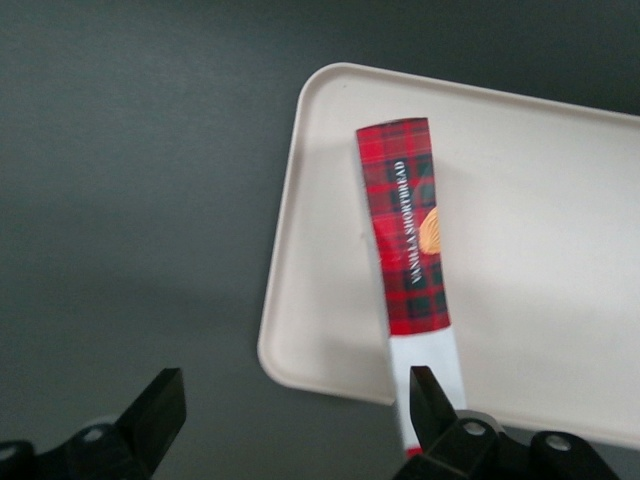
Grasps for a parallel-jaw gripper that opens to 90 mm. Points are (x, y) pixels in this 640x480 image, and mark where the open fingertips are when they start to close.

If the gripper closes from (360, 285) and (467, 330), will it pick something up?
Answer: Yes

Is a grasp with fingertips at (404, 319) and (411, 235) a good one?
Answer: No

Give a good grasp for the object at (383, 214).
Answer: [[363, 270], [448, 256]]

